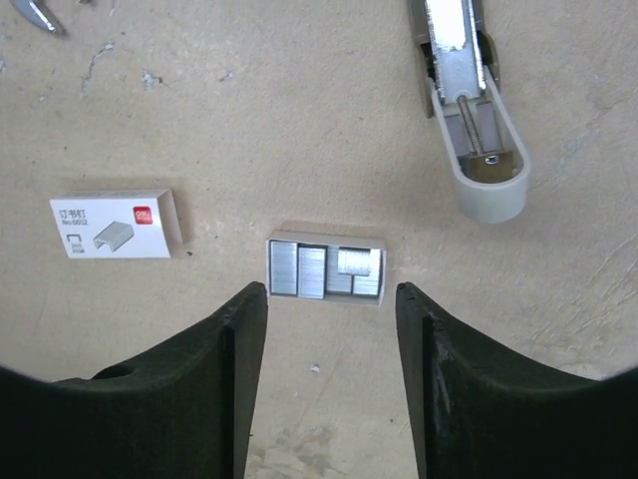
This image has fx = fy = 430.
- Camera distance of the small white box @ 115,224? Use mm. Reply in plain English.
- The small white box @ 115,224 has a depth from the camera of 200 millimetres.
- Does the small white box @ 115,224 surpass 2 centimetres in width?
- Yes
